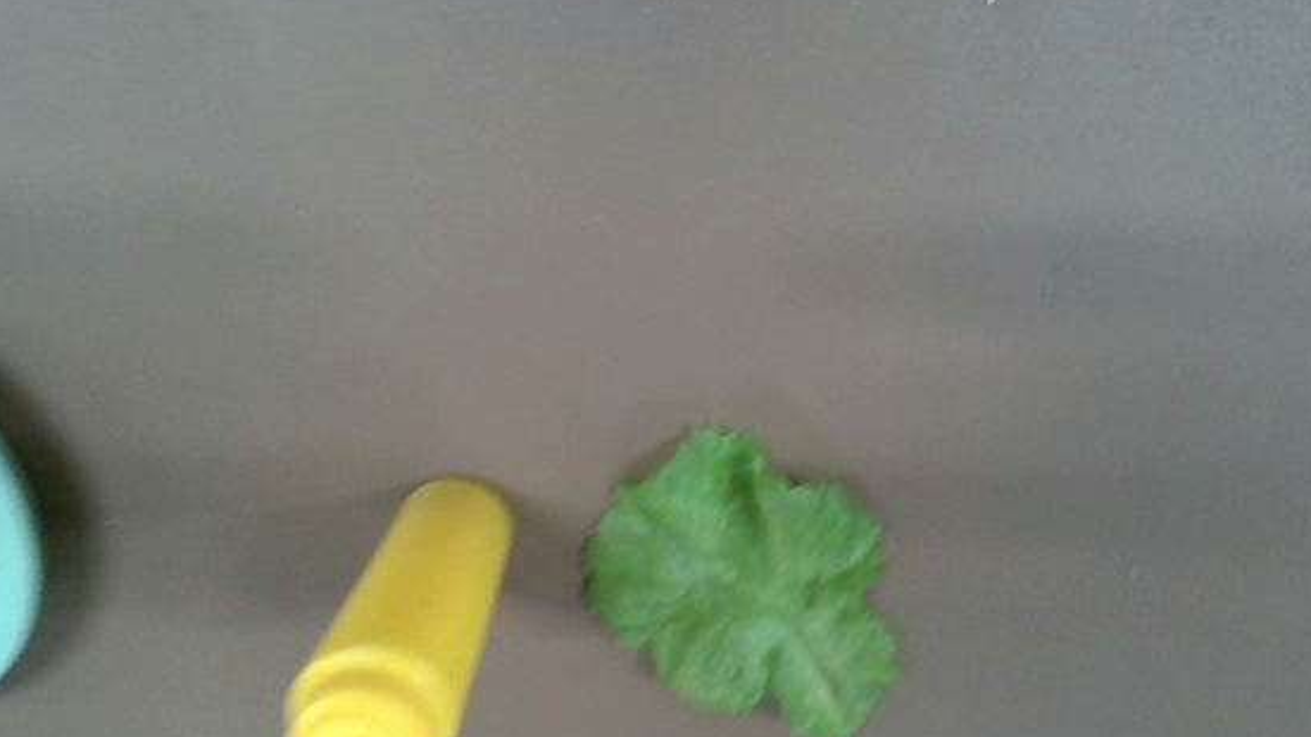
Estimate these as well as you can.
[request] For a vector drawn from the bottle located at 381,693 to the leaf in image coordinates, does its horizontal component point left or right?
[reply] Right.
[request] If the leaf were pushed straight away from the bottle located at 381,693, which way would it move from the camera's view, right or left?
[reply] Right.
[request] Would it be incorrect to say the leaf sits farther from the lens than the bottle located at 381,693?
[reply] No.
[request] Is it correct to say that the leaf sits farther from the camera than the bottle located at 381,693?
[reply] Yes.
